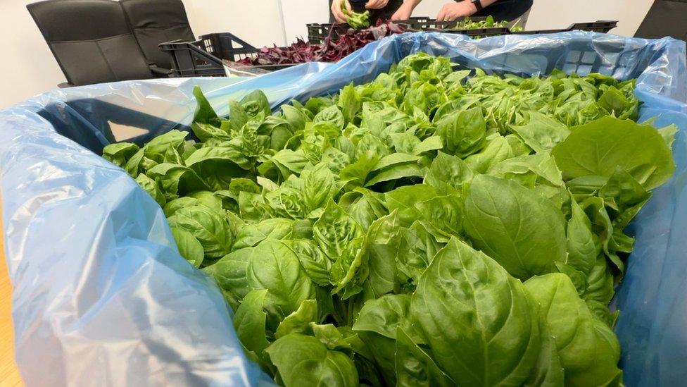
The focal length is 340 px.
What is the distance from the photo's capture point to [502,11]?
1828mm

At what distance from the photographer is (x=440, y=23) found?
130 centimetres

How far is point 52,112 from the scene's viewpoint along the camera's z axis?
570mm

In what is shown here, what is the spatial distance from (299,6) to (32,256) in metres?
3.21

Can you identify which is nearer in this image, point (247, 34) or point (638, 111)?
point (638, 111)

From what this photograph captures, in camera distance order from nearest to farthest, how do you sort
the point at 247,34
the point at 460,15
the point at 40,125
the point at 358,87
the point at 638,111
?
the point at 40,125
the point at 638,111
the point at 358,87
the point at 460,15
the point at 247,34

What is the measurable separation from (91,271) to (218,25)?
3315 millimetres

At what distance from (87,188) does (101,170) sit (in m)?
0.04

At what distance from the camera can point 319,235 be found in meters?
0.34

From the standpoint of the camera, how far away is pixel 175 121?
0.68 meters

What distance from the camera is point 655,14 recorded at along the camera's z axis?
1.48 meters

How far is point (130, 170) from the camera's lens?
0.51 m

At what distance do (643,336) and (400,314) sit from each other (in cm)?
19

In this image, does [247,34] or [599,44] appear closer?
[599,44]

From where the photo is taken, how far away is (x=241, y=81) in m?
0.76

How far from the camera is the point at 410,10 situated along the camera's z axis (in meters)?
1.78

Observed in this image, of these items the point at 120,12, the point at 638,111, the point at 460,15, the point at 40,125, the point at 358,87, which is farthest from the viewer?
the point at 120,12

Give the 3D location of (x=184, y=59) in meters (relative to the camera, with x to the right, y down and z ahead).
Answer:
(-0.47, -0.40, 1.01)

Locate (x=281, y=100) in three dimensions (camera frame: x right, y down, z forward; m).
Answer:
(-0.14, -0.20, 0.74)

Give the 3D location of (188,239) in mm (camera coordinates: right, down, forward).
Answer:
(-159, 47, 351)

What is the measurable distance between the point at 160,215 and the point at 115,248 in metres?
0.09

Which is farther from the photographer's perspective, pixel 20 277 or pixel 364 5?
pixel 364 5

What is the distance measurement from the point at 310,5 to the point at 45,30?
1919 millimetres
